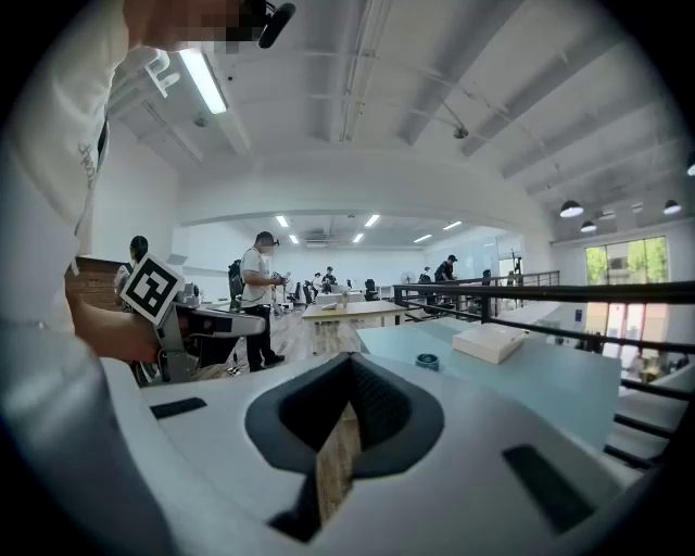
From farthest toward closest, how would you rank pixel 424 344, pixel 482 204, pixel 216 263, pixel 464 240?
pixel 464 240 > pixel 216 263 > pixel 482 204 > pixel 424 344

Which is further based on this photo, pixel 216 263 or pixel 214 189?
pixel 216 263

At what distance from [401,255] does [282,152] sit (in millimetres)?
4819

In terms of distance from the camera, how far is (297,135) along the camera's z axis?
208.5 cm

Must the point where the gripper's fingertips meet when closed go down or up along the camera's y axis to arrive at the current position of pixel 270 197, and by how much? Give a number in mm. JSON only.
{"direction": "up", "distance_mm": 1183}

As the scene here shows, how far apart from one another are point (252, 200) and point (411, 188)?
254.3cm

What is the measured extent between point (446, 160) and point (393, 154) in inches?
49.11

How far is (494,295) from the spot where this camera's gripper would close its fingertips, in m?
1.232

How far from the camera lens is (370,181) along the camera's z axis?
2396 mm

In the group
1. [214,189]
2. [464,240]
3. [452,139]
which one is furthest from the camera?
[464,240]

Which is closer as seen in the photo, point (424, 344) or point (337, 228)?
point (424, 344)

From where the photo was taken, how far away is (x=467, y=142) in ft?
7.834

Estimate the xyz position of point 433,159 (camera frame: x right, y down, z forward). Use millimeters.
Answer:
(1661, -2273, 2605)

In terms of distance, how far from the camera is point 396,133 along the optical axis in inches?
90.98

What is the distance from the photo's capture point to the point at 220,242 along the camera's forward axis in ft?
11.185

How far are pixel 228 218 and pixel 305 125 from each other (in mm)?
1871

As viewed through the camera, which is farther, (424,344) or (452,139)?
(452,139)

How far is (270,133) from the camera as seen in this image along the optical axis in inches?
75.14

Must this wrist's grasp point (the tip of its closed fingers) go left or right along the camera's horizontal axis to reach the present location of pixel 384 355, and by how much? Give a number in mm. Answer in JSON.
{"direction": "right", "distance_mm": 170}

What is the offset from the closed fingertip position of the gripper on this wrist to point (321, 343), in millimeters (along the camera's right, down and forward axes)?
(-462, 1143, 2588)

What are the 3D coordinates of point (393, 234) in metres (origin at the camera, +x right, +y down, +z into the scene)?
(1.565, -1.436, 5.548)

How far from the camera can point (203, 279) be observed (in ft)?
9.309

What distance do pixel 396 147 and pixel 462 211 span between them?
172.3cm

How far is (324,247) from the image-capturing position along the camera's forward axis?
5416 mm

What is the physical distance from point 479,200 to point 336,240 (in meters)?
4.100

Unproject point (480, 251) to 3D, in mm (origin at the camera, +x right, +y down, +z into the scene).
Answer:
(4238, -757, 4426)

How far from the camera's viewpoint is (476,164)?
2.826 meters
